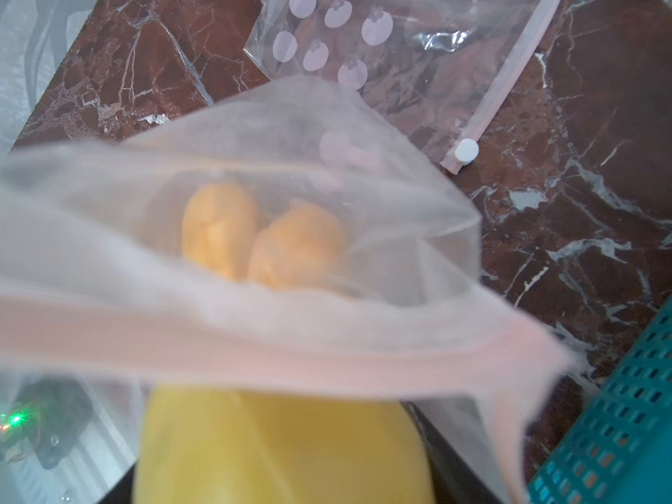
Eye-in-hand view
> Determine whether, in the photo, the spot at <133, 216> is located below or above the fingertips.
above
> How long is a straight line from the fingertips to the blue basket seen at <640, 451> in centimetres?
13.6
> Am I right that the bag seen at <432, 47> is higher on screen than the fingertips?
yes
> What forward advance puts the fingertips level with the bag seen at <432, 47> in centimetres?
20.6
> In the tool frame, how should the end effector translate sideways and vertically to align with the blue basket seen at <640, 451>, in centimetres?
right by 13.2, then down by 2.8
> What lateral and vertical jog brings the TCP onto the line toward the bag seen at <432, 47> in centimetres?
right by 10.3, then up by 11.7
